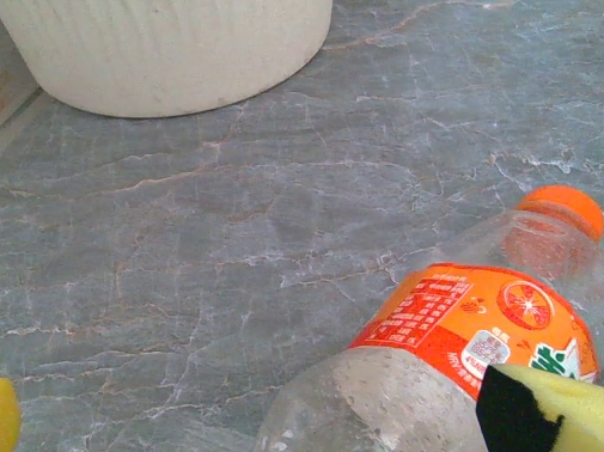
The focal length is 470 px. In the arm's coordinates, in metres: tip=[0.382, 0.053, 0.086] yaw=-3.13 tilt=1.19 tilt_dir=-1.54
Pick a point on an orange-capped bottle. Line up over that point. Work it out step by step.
Orange-capped bottle: at (461, 370)
Spot straight below the gripper: (254, 437)
Gap right in the picture: about 0.049 m
Gap up in the picture: about 0.009 m
Picture right, in the arm's axes = (cos(yaw), sin(yaw)) = (cos(-3.13), sin(-3.13)) = (-1.000, -0.012)
Picture up, in the arm's axes = (-sin(yaw), cos(yaw)) = (0.012, -1.000)
Move = gap right * picture right + gap up * picture up = 0.049 * (-1.000, -0.012) + 0.009 * (0.012, -1.000) = (-0.049, -0.010) m
New position = tip + move = (0.382, 0.053) + (-0.049, -0.010) = (0.333, 0.043) m
Length of the move = sqrt((-0.049)^2 + (-0.010)^2) = 0.050 m
Already lined up (within 0.02 m)? 0.050 >= 0.02, so no
